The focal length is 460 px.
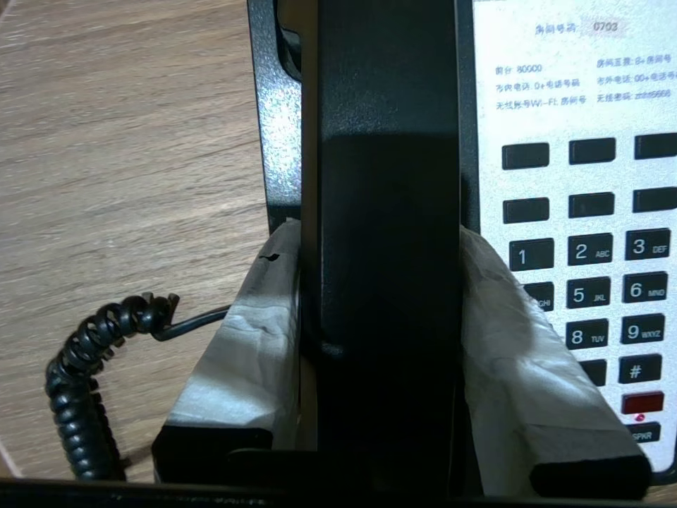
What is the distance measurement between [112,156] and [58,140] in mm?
24

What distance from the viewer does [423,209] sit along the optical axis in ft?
0.31

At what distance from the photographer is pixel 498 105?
152 mm

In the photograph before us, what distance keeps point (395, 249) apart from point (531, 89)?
0.310 ft

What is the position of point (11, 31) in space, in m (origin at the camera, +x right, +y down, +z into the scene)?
(-0.137, -0.094, 0.189)

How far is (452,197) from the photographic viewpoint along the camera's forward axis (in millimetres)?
95

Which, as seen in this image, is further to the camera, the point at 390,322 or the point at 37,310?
the point at 37,310

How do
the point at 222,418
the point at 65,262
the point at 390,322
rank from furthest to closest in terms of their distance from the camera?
the point at 65,262 > the point at 390,322 > the point at 222,418

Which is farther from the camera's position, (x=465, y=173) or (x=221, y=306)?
(x=221, y=306)

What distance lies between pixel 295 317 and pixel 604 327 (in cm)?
13.2

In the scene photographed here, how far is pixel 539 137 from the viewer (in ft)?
0.50

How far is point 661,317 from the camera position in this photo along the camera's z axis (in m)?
0.17

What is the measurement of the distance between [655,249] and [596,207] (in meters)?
0.03

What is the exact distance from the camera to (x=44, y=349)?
0.645 ft

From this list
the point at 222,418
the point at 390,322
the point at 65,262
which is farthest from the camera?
the point at 65,262

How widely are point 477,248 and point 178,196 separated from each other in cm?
13.9

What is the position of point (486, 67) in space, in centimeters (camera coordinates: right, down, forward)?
(4.8, -6.1, 15.0)

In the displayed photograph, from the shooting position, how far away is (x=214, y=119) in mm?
197

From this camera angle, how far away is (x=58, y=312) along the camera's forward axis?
196 mm

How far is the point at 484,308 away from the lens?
0.285ft

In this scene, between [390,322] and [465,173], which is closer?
[390,322]

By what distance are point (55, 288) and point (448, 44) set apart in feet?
0.61

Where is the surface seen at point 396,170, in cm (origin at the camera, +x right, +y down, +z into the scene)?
(1.2, -1.7, 9.5)
